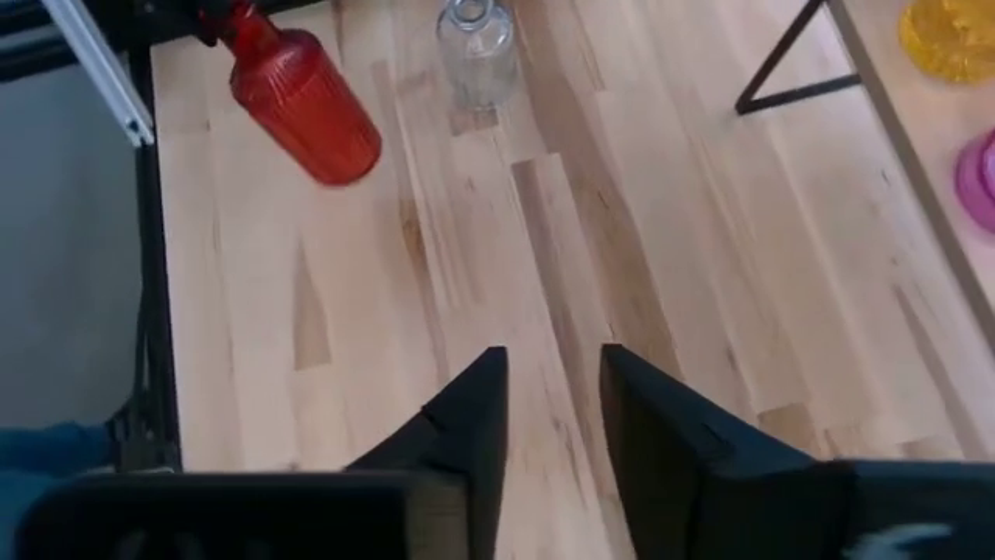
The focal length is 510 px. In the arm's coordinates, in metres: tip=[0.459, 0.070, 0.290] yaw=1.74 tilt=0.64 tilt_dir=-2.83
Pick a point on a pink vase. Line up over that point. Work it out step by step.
Pink vase: at (969, 168)
Spot straight below the gripper: (561, 404)
Error right in the image: about 0.212 m
Error up in the image: about 0.111 m
Image right, in the arm's axes = (cos(yaw), sin(yaw)) = (cos(1.74), sin(1.74)) = (-0.168, 0.986)
Image up, in the arm's axes = (-sin(yaw), cos(yaw)) = (-0.986, -0.168)
Move = error right * image right + error up * image up = 0.212 * (-0.168, 0.986) + 0.111 * (-0.986, -0.168) = (-0.145, 0.190) m
Target = tip + move = (0.459, 0.070) + (-0.145, 0.190) = (0.314, 0.260) m
Length of the move = sqrt((-0.145)^2 + 0.190^2) = 0.239 m
Lined up to begin with (within 0.02 m)? 0.239 >= 0.02, so no
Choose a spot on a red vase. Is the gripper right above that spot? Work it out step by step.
Red vase: at (291, 91)
Spot straight below the gripper: (561, 404)
Error right in the image: about -0.147 m
Error up in the image: about 0.168 m
Image right, in the arm's axes = (cos(yaw), sin(yaw)) = (cos(1.74), sin(1.74)) = (-0.168, 0.986)
Image up, in the arm's axes = (-sin(yaw), cos(yaw)) = (-0.986, -0.168)
Move = error right * image right + error up * image up = -0.147 * (-0.168, 0.986) + 0.168 * (-0.986, -0.168) = (-0.141, -0.173) m
Target = tip + move = (0.459, 0.070) + (-0.141, -0.173) = (0.318, -0.103) m
Length of the move = sqrt((-0.141)^2 + (-0.173)^2) = 0.223 m
Lined up (within 0.02 m)? 0.223 >= 0.02, so no
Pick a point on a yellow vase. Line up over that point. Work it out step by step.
Yellow vase: at (949, 25)
Spot straight below the gripper: (561, 404)
Error right in the image: about 0.202 m
Error up in the image: about 0.181 m
Image right, in the arm's axes = (cos(yaw), sin(yaw)) = (cos(1.74), sin(1.74)) = (-0.168, 0.986)
Image up, in the arm's axes = (-sin(yaw), cos(yaw)) = (-0.986, -0.168)
Move = error right * image right + error up * image up = 0.202 * (-0.168, 0.986) + 0.181 * (-0.986, -0.168) = (-0.212, 0.169) m
Target = tip + move = (0.459, 0.070) + (-0.212, 0.169) = (0.247, 0.239) m
Length of the move = sqrt((-0.212)^2 + 0.169^2) = 0.271 m
Lined up to begin with (within 0.02 m)? 0.271 >= 0.02, so no
